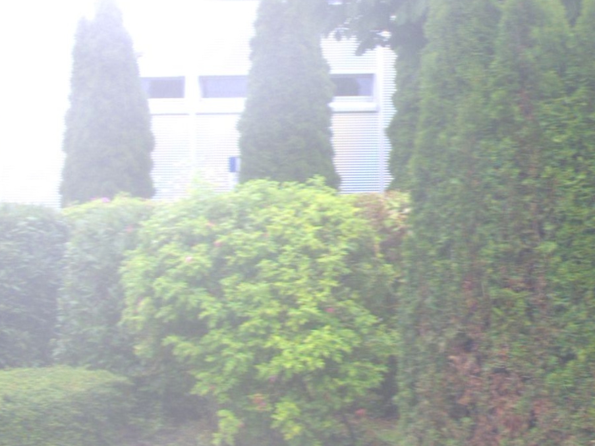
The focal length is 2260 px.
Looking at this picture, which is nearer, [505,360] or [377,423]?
[505,360]

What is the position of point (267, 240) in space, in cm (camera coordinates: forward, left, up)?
(1354, 18, -11)

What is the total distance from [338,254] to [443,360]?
37.7 inches

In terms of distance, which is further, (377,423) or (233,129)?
(233,129)

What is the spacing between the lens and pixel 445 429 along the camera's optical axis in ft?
42.7

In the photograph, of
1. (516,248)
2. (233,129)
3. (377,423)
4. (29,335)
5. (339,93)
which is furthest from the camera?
(233,129)

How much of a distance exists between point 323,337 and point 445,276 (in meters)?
0.83

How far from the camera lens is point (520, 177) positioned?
12730mm

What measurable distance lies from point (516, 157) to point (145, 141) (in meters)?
13.5

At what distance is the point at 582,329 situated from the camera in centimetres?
1265

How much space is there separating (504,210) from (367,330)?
4.05 feet

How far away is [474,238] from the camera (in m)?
12.8

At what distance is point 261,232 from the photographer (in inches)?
542

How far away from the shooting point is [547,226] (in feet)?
41.7

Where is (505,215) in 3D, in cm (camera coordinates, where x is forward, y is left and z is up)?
(1276, -118, 4)

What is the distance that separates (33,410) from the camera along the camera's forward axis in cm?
1402

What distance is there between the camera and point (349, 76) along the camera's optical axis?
26264 mm

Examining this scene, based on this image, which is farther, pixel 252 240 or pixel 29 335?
pixel 29 335

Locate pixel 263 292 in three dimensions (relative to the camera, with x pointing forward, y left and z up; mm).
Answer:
(13344, 203, -408)

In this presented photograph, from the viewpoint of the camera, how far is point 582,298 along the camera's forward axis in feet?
41.5

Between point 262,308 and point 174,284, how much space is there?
638 millimetres

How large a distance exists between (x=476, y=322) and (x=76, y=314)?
5895 millimetres

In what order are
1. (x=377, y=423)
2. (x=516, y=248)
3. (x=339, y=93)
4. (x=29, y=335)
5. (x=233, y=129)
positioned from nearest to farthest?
(x=516, y=248), (x=377, y=423), (x=29, y=335), (x=339, y=93), (x=233, y=129)
